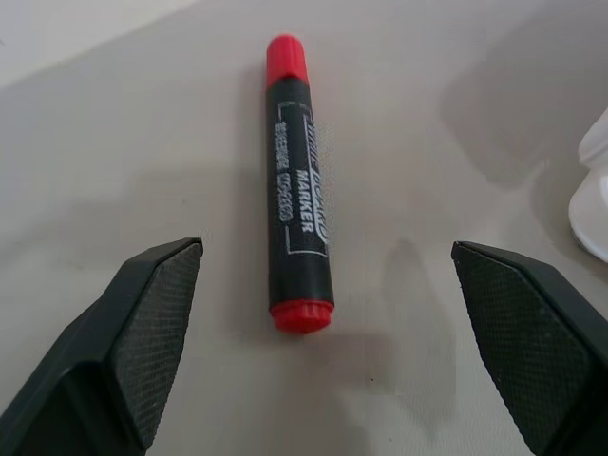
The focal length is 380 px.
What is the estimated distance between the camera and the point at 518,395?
7.2 centimetres

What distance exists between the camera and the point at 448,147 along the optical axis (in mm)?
140

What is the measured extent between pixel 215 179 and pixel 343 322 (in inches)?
2.74

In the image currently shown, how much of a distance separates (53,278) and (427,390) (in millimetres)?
116

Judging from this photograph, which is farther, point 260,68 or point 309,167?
point 260,68

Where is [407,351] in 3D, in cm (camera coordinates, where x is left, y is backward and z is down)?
(-2.9, -10.5, 3.5)

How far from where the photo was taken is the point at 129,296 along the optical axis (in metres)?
0.065

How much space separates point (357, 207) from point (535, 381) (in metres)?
0.076

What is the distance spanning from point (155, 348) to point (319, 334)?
0.051 m

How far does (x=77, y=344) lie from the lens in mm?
57

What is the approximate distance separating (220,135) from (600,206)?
0.130 metres

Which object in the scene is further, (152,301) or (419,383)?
(419,383)

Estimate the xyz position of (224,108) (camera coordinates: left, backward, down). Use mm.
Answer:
(33, -155, -50)

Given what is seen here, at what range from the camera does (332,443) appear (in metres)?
0.094

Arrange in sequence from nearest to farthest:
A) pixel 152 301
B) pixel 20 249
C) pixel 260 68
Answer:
pixel 152 301 < pixel 20 249 < pixel 260 68

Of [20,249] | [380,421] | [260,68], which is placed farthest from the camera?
[260,68]

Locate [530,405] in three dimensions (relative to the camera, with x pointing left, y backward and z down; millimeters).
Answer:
(-42, -68, 33)

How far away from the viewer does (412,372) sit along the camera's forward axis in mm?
102

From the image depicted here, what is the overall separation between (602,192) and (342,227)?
7.8 cm

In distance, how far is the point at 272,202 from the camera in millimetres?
120

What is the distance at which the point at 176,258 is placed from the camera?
83 mm

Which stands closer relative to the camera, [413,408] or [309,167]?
[413,408]

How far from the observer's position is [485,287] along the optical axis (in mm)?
85
